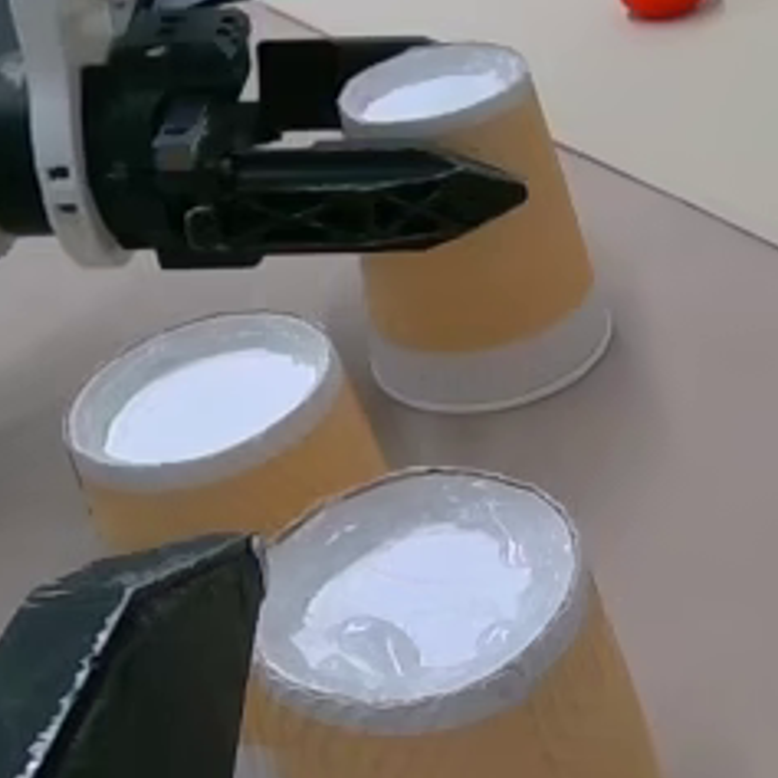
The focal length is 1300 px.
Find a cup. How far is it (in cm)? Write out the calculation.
Location: (490, 320)
Opposite edges: (455, 43), (500, 408)
Apparent size = √((500 − 455)² + (408 − 43)²) = 368 px
True size ≈ 10.5 cm
Distance from the camera = focal length × true size / apparent size = 1300 × 10.5 / 368 = 37.1 cm
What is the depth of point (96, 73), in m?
0.33
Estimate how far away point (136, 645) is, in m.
0.07
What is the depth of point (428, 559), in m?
0.20
